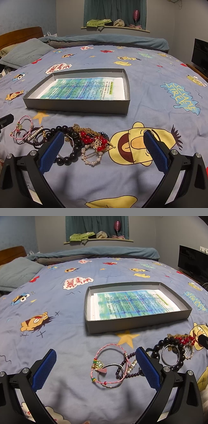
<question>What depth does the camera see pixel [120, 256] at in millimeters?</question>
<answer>1043</answer>
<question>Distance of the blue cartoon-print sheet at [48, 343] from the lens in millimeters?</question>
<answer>182</answer>
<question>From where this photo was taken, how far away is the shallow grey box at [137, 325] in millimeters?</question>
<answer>203</answer>
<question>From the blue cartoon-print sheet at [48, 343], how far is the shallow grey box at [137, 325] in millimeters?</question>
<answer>196</answer>
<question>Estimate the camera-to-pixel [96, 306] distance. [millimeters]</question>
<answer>286</answer>
